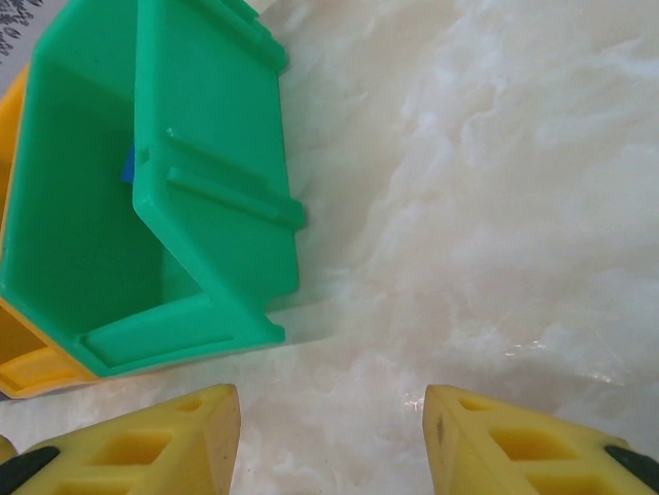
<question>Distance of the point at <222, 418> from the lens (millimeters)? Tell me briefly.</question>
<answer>Along the camera's viewing axis, the point at <222, 418> is 81 millimeters out.</answer>
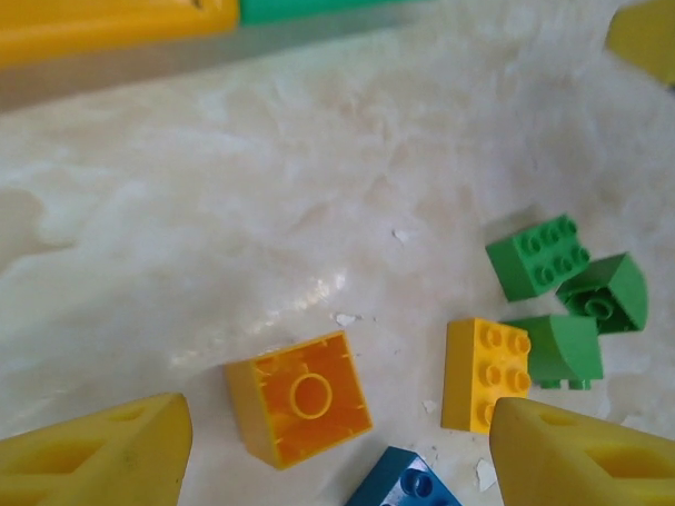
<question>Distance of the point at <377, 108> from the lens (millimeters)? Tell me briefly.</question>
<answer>Along the camera's viewing axis, the point at <377, 108> is 224 millimeters out.</answer>
